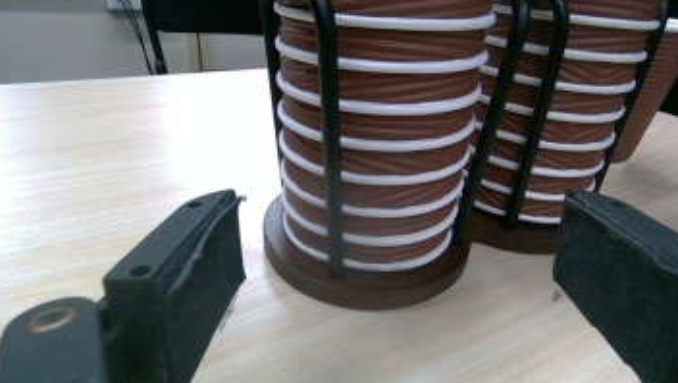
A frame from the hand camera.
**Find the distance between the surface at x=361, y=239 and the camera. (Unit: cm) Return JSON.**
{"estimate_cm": 17.6}

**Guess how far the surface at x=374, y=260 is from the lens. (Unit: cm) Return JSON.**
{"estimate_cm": 18.1}

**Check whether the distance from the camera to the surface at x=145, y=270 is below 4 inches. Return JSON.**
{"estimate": true}

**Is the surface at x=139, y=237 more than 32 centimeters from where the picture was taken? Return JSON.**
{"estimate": false}

